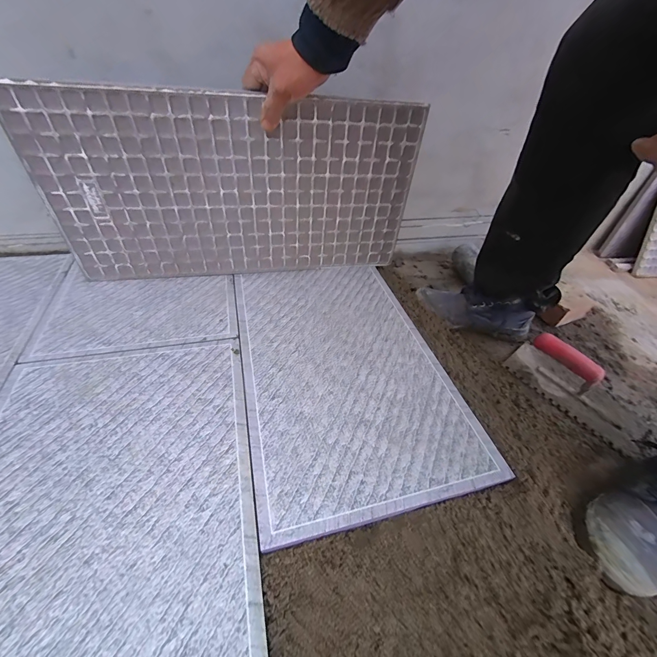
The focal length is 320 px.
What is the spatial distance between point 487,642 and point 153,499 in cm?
33.9

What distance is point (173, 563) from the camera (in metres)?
0.296

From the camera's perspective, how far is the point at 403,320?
57.2 centimetres

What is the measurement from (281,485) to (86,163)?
0.518 metres

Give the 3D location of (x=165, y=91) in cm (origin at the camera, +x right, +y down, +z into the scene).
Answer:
(-21.6, -31.5, 42.2)

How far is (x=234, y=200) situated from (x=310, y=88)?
8.08 inches

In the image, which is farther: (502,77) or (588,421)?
(502,77)

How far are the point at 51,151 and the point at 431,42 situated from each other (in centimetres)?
64.2

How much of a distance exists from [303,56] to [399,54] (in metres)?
0.255

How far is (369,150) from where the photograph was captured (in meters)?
0.526

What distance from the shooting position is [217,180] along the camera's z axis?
51.0cm

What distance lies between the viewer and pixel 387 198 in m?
0.590

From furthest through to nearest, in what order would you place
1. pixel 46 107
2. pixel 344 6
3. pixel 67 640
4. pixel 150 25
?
pixel 150 25 > pixel 46 107 > pixel 344 6 > pixel 67 640

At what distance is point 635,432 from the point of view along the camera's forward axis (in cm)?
54.9

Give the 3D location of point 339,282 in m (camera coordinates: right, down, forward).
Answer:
(0.022, -0.094, 0.644)

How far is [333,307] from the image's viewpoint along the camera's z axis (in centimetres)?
58.2

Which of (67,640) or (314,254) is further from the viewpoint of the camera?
(314,254)

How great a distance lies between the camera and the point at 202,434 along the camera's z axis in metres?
0.390

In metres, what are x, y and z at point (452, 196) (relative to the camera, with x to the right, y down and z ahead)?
(0.308, -0.331, 0.792)

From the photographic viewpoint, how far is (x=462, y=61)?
23.92 inches

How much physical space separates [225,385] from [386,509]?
0.257 meters

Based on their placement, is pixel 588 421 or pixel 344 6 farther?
pixel 588 421

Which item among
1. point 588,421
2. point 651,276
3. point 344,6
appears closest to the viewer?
point 344,6
